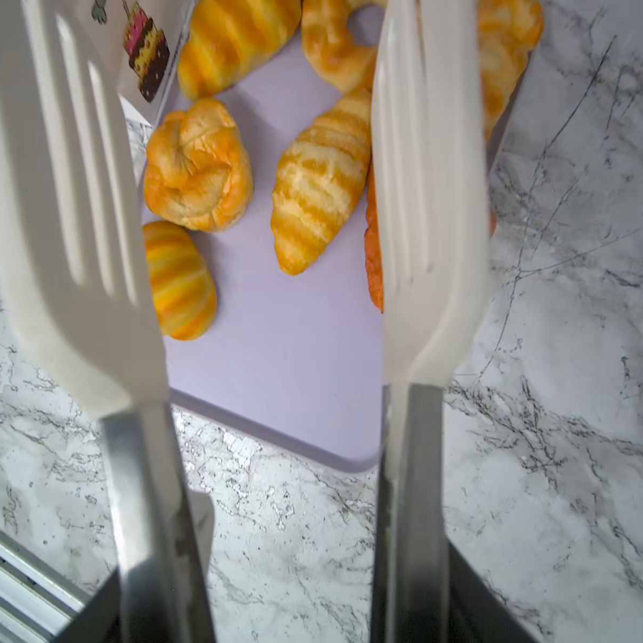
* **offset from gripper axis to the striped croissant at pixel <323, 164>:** 0.023 m right; 0.058 m up
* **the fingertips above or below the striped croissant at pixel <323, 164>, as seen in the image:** below
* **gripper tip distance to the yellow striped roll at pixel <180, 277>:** 0.207 m
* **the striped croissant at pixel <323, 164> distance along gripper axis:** 0.211 m
